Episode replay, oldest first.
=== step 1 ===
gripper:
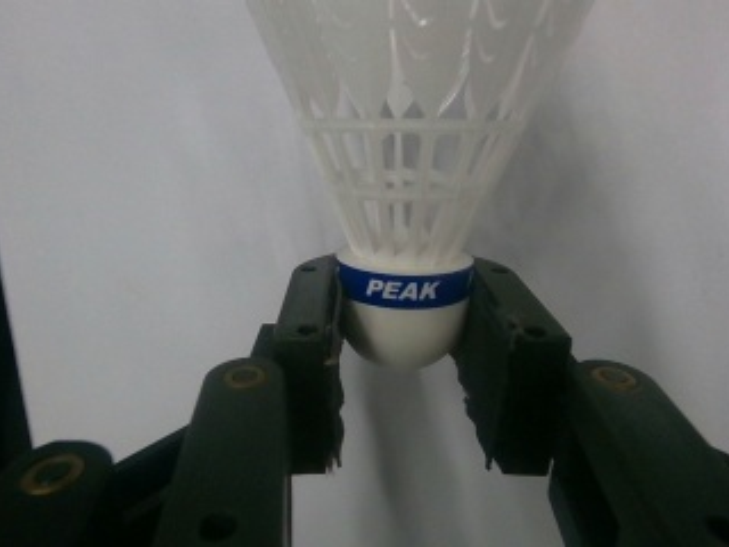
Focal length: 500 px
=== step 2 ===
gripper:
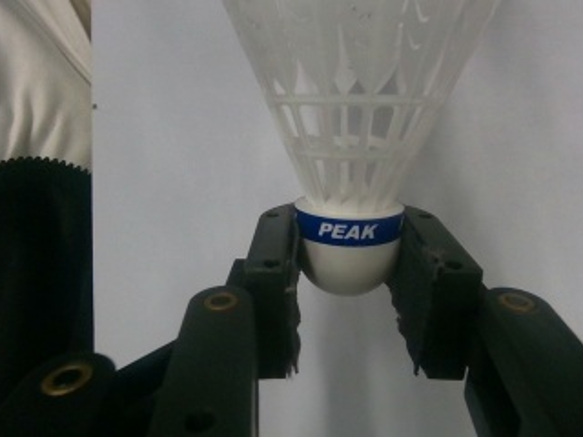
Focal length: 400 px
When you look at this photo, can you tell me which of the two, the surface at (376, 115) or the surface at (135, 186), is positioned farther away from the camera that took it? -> The surface at (135, 186).
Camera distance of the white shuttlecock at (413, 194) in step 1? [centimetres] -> Roughly 6.9 cm.
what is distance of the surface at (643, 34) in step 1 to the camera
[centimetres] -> Roughly 13.8 cm.
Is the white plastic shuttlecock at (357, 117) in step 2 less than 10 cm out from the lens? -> Yes.
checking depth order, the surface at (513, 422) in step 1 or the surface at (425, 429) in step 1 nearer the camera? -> The surface at (513, 422) in step 1.
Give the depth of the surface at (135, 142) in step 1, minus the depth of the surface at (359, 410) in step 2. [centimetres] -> -2.1 cm.
